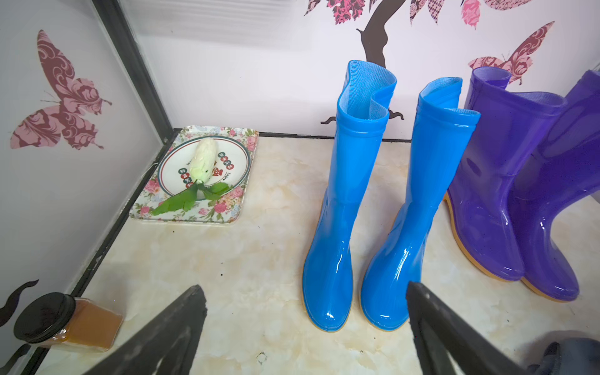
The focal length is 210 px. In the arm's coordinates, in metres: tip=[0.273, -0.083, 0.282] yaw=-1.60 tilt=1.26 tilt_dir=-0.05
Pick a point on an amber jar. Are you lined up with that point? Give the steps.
Amber jar: at (64, 321)
Spot straight below the gripper: (289, 369)
Gap right in the picture ≈ -0.253 m
Gap up in the picture ≈ 0.031 m
Picture right, in the arm's axes = (cos(yaw), sin(yaw)) = (cos(-1.60), sin(-1.60)) = (-0.029, -1.000)
Picture up, in the arm's axes = (-sin(yaw), cos(yaw)) = (1.000, -0.029)
Move = gap right × picture right + gap up × picture up = -0.253 × (-0.029, -1.000) + 0.031 × (1.000, -0.029) = (0.038, 0.252) m
New position = tip + move = (0.273, -0.083) + (0.038, 0.252) = (0.311, 0.169) m
Distance to move = √(0.038² + 0.252²) = 0.255 m
Lined up (within 0.02 m)? 0.255 ≥ 0.02, so no
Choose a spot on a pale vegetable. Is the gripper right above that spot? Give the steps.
Pale vegetable: at (202, 159)
Spot straight below the gripper: (289, 369)
Gap right in the picture ≈ -0.208 m
Gap up in the picture ≈ 0.331 m
Picture right, in the arm's axes = (cos(yaw), sin(yaw)) = (cos(-1.60), sin(-1.60)) = (-0.029, -1.000)
Picture up, in the arm's axes = (-sin(yaw), cos(yaw)) = (1.000, -0.029)
Move = gap right × picture right + gap up × picture up = -0.208 × (-0.029, -1.000) + 0.331 × (1.000, -0.029) = (0.337, 0.198) m
New position = tip + move = (0.273, -0.083) + (0.337, 0.198) = (0.610, 0.115) m
Distance to move = √(0.337² + 0.198²) = 0.391 m
Lined up (within 0.02 m)? 0.391 ≥ 0.02, so no
